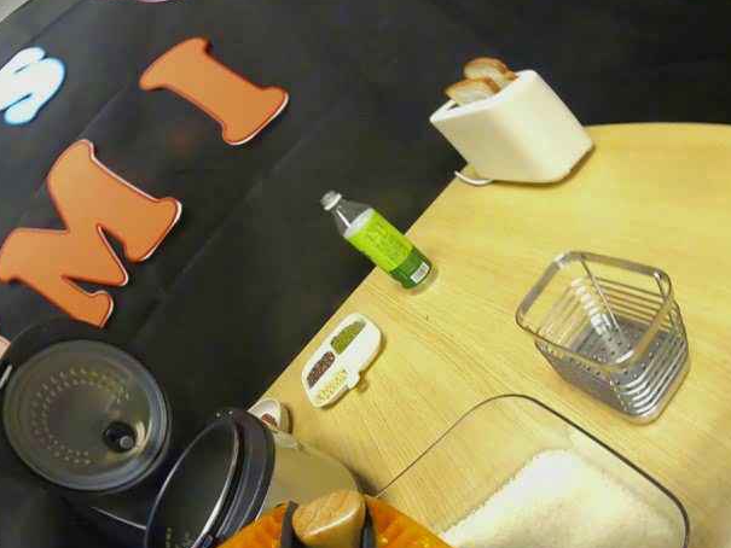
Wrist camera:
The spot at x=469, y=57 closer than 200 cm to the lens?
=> Yes.
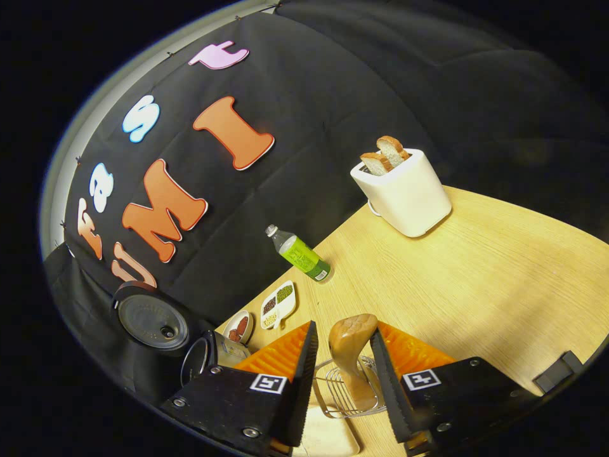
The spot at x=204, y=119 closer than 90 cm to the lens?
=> Yes.
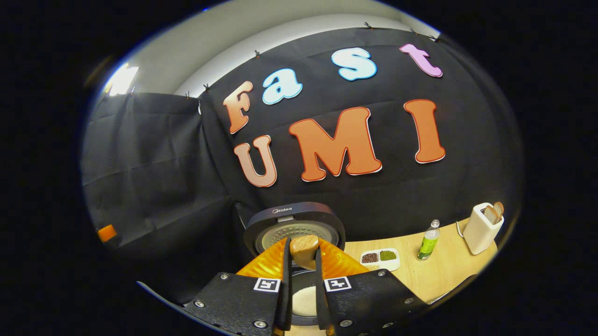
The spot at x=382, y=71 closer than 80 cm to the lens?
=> Yes.
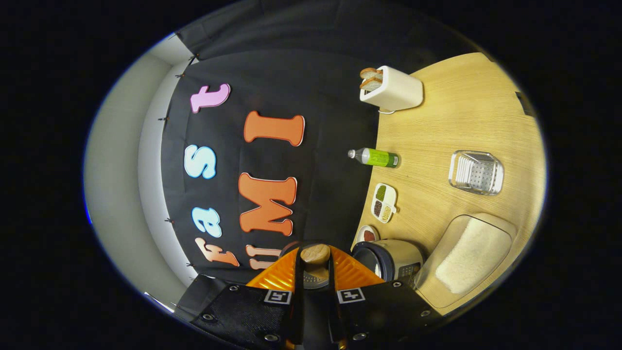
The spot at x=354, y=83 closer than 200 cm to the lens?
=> Yes.
